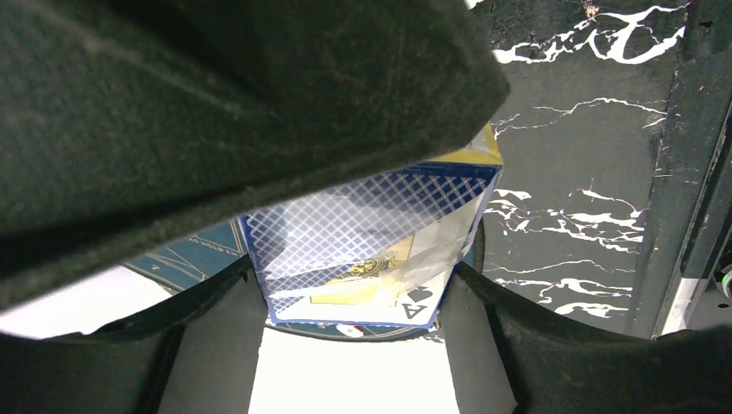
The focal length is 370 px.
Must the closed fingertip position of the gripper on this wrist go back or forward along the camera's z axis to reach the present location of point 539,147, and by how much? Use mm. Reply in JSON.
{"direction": "forward", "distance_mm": 84}

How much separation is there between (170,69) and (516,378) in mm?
77

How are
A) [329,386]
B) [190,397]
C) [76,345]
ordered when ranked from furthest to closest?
[329,386] → [190,397] → [76,345]

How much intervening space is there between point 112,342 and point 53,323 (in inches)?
25.77

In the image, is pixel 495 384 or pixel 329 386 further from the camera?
pixel 329 386

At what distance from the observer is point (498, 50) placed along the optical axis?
19.7 cm

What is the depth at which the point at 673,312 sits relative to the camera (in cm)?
31.9

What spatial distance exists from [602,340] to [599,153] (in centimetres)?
20.1

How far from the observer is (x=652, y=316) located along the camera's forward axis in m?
0.330

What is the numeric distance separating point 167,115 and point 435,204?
6.8 cm

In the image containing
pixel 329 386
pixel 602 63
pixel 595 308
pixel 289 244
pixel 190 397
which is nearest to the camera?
pixel 190 397

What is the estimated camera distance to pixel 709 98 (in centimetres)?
18.8

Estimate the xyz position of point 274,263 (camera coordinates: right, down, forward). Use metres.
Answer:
(-0.026, 0.016, 0.115)

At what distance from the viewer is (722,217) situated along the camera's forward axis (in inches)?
9.30

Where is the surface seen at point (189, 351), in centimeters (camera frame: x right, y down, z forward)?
(-3.5, 2.9, 7.5)

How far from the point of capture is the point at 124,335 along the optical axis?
61 millimetres

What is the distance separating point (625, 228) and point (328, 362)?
50.4 cm

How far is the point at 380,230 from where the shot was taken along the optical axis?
100 millimetres

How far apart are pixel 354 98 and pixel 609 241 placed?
0.296m

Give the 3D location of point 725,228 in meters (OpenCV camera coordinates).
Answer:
(0.238, 0.011, 0.239)

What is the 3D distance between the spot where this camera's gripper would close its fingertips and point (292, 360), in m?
0.579

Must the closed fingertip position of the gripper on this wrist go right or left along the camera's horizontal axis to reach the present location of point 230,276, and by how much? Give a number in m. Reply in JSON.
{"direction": "left", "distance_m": 0.035}

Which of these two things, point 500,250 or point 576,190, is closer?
point 576,190

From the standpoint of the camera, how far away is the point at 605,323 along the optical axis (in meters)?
0.351

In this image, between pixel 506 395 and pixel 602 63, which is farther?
pixel 602 63

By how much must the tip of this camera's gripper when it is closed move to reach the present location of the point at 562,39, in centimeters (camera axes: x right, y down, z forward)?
(10.3, -10.3, 3.4)

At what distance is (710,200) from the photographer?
0.231 metres
